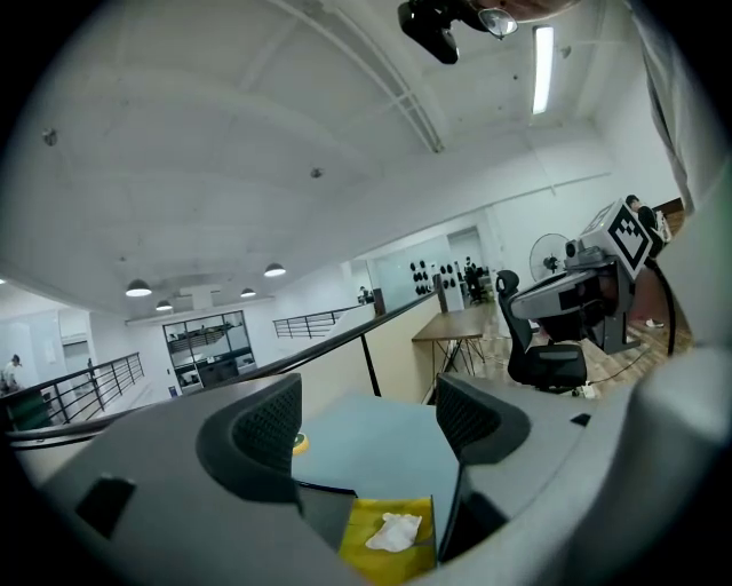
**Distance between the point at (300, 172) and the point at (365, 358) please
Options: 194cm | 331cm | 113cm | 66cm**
331cm

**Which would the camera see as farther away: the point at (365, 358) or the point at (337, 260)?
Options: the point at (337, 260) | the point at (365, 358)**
the point at (337, 260)

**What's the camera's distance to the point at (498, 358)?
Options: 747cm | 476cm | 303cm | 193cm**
193cm

